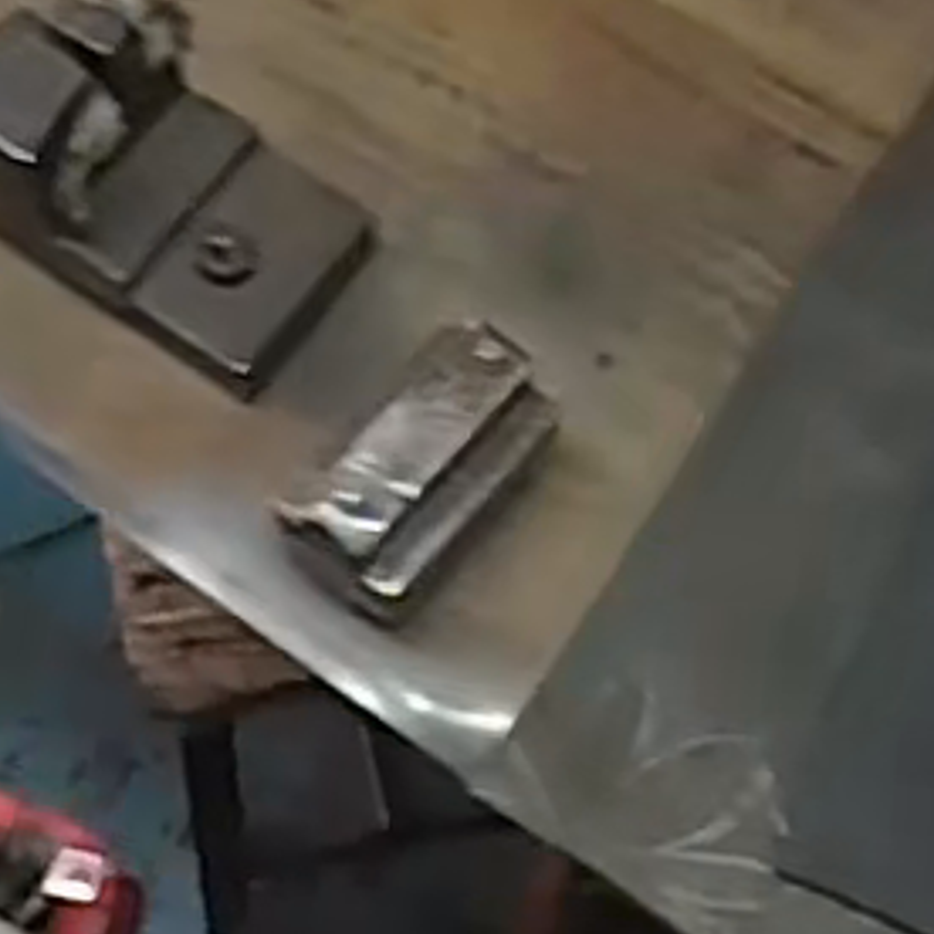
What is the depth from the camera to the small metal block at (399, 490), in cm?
52.9
